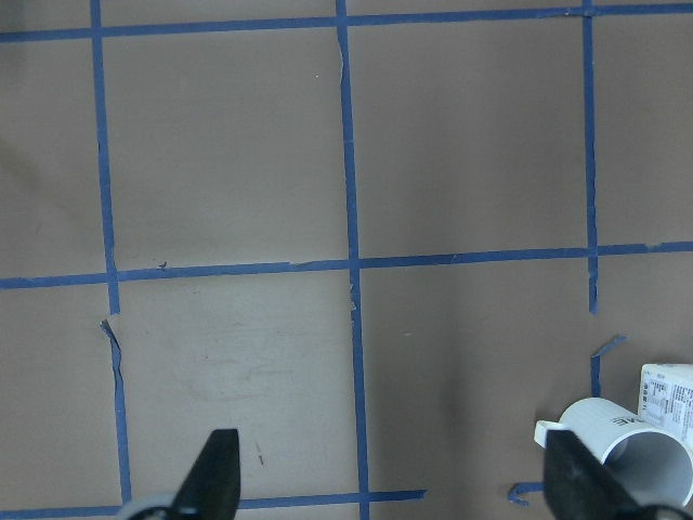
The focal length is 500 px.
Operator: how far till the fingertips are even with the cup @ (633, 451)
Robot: 31.6 cm
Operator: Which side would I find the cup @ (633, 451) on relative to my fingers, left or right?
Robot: right
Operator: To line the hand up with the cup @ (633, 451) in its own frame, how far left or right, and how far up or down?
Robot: right 26.4 cm, then down 16.5 cm
